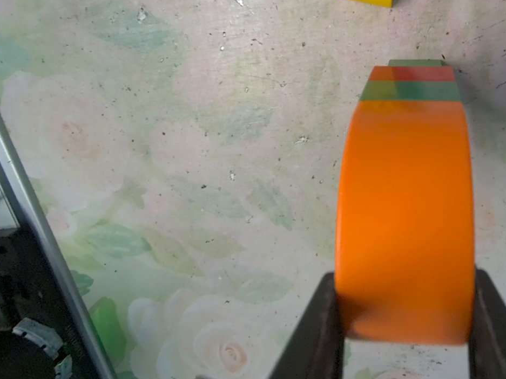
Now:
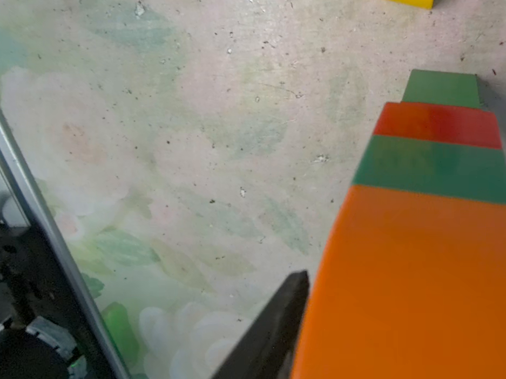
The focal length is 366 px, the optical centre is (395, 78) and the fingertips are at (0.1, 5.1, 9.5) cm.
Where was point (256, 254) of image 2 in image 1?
[244, 233]
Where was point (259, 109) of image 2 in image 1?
[248, 98]
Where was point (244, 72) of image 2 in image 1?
[235, 66]
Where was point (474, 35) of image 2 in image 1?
[426, 28]
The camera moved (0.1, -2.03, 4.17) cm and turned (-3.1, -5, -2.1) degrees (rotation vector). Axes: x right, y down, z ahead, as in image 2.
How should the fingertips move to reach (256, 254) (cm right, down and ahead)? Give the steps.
In image 1: (244, 233)
Lens distortion: small
Without the rotation = (244, 233) rotated by (3.1, 5, 2.1) degrees = (278, 201)
Shift in y = 201 - 254 = -53 px
Pixels from centre = 201 - 78 = 123 px
Depth = (focal length · move down - pixels from centre · move ahead) / shift = (366 · (-2.03) - 123 · 4.17) / (-53) = (-742.98 - 512.91) / (-53) = -1255.89 / (-53) = 23.7 cm
Right of the camera ≈ -9.0 cm
Down from the camera ≈ 10.7 cm
From the fingertips = (right, down, depth) - fingertips = (-9.0, 10.7, 23.7) - (0.1, 5.1, 9.5) = (-9.1, 5.6, 14.2) cm
Between the fingers? no
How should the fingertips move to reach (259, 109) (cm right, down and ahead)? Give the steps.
In image 1: (248, 98)
Lens distortion: small
Without the rotation = (248, 98) rotated by (3.1, 5, 2.1) degrees = (284, 73)
Shift in y = 73 - 109 = -36 px
Pixels from centre = 73 - 78 = -5 px
Depth = (focal length · move down - pixels from centre · move ahead) / shift = (366 · (-2.03) - (-5) · 4.17) / (-36) = (-742.98 - (-20.85)) / (-36) = -722.13 / (-36) = 20.1 cm
Right of the camera = (x - centre x) · depth / focal length = (259 - 395) · 20.1 / 366 = -7.5 cm
Down from the camera = (y - centre y) · depth / focal length = (109 - 78) · 20.1 / 366 = 1.7 cm
From the fingertips = (right, down, depth) - fingertips = (-7.5, 1.7, 20.1) - (0.1, 5.1, 9.5) = (-7.6, -3.4, 10.6) cm
Between the fingers? no
